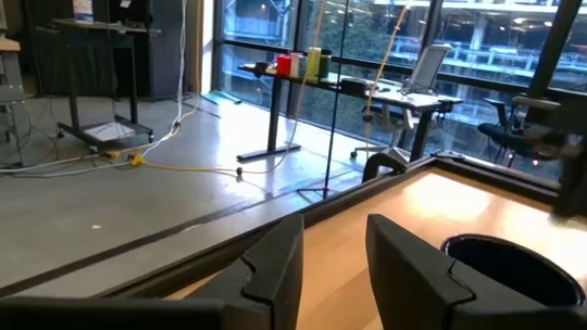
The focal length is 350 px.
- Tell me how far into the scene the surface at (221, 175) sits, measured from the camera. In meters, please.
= 2.65
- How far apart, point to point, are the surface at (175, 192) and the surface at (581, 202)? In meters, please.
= 2.21
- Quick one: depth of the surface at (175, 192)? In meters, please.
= 2.31
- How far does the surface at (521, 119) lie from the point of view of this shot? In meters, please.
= 1.03
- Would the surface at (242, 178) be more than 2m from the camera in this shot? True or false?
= True
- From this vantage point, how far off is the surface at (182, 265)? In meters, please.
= 0.34
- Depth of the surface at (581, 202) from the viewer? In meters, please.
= 0.39
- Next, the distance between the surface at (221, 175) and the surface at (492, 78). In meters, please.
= 2.37
